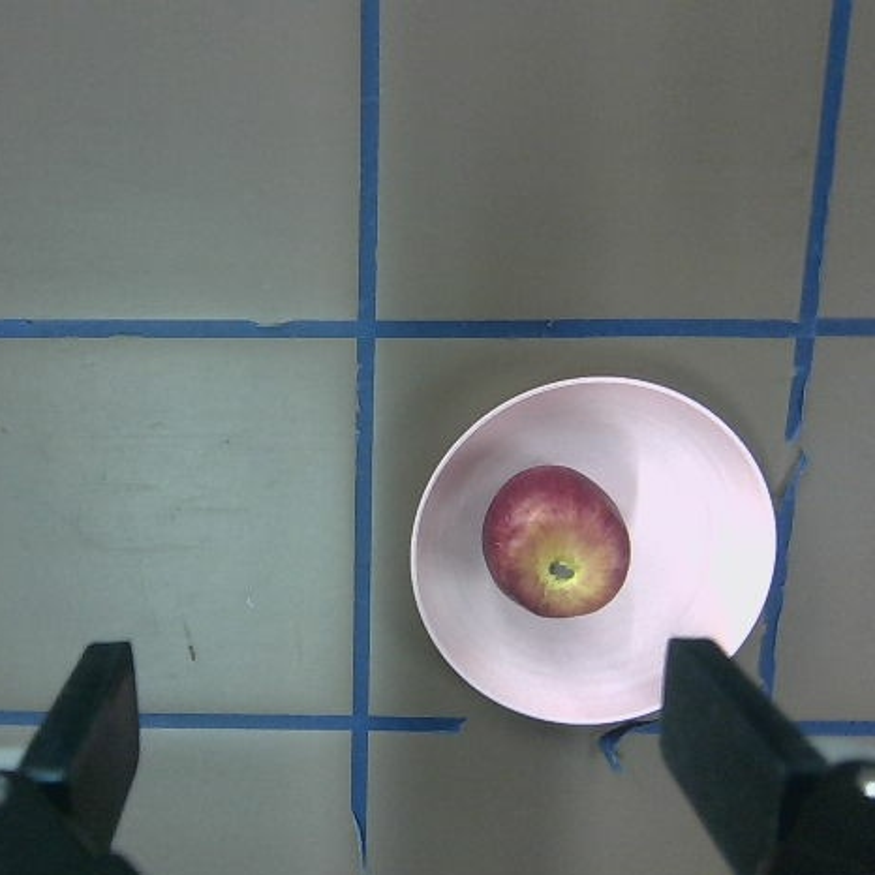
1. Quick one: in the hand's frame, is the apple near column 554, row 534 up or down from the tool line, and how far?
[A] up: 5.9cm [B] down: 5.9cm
[B]
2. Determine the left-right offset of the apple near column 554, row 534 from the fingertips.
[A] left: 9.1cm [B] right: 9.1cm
[B]
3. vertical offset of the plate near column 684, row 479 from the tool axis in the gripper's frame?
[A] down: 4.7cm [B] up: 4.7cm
[A]
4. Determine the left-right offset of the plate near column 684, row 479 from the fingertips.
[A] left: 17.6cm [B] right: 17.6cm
[B]
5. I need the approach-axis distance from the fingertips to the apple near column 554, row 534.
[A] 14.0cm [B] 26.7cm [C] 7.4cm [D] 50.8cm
[B]
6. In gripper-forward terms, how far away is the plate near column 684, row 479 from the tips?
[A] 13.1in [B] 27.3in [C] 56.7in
[A]
